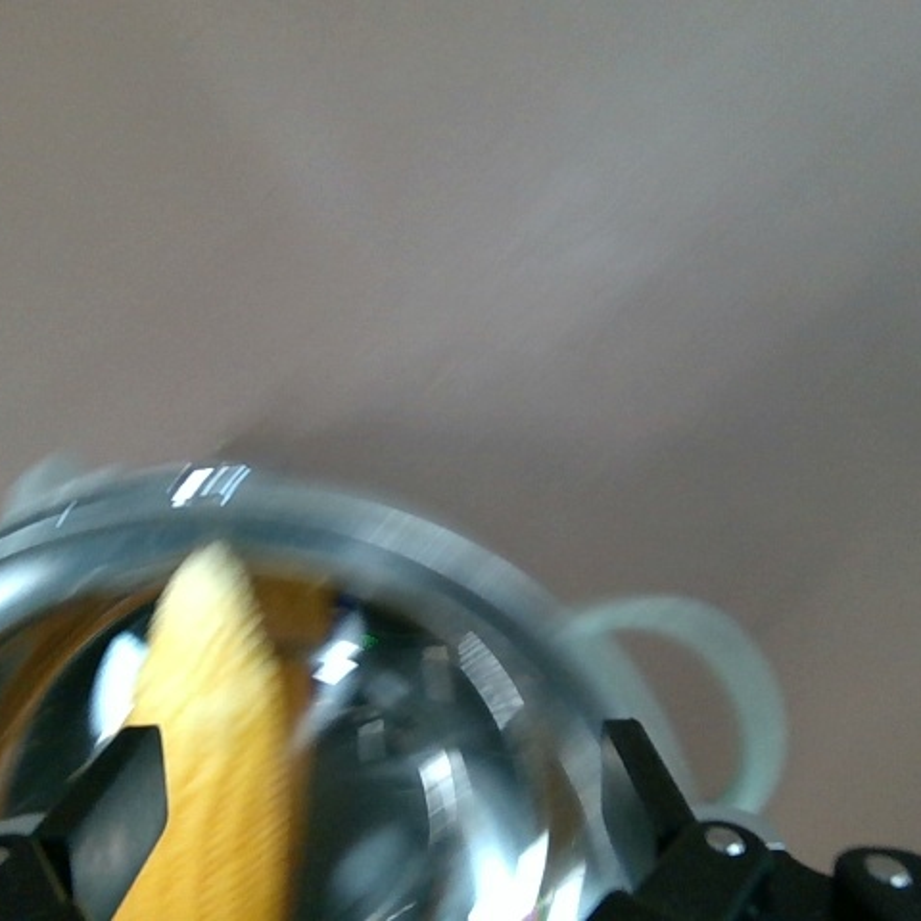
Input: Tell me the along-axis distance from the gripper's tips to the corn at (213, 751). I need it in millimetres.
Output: about 29mm
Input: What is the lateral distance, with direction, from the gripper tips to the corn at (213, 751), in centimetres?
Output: left by 4.8cm
